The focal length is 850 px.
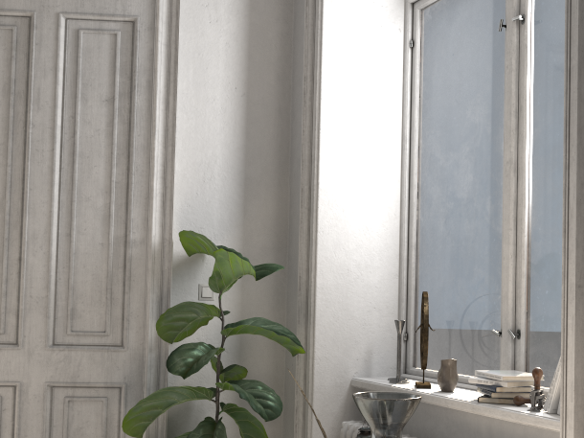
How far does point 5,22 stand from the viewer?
14.1 feet

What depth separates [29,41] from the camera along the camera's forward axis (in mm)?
4289

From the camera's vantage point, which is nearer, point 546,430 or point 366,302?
point 546,430

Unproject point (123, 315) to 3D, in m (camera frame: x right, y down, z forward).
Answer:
(-0.80, 0.47, 4.16)

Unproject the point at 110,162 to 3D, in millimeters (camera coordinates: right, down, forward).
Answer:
(-873, -270, 4230)

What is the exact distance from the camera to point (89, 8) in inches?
169

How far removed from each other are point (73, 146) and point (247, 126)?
33.5 inches

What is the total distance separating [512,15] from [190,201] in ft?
5.80

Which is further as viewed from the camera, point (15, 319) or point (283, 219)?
point (283, 219)

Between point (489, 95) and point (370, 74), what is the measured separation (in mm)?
758

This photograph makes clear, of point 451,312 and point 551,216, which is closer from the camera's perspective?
point 551,216

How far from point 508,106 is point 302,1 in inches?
56.4

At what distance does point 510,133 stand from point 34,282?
2.33 m

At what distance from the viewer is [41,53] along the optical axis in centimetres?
426

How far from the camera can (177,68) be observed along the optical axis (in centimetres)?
423

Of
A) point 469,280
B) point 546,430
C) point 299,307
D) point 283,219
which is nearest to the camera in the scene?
point 546,430

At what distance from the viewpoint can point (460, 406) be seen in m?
3.22

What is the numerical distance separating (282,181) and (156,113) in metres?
0.72

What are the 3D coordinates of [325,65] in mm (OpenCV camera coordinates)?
(164, -745, 4185)

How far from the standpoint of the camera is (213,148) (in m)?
4.32

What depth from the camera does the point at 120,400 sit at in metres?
4.12

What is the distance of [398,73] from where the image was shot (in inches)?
171

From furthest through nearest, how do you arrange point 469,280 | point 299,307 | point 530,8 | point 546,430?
point 299,307
point 469,280
point 530,8
point 546,430
